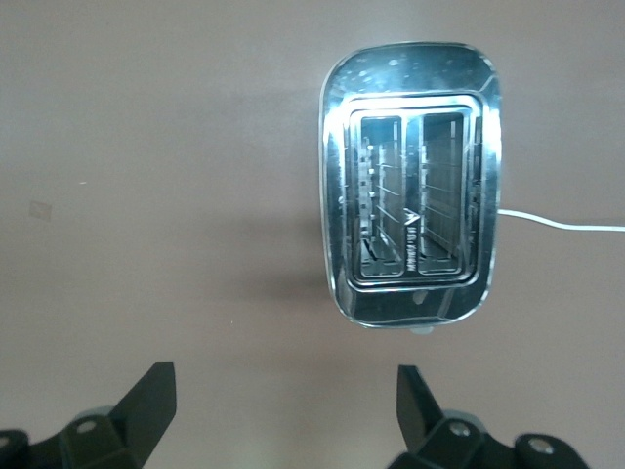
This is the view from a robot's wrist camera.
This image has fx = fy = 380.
Depth reading at the spot at (415, 65)? Reply in plain English.
About 30.5 centimetres.
Determine whether the spot at (40, 366) is positioned farther from the camera than the spot at (35, 38). Yes or no?
Yes.
From the camera's point of view, is the spot at (389, 427) or the spot at (539, 40) farther away? Reply in plain English.
The spot at (389, 427) is further.
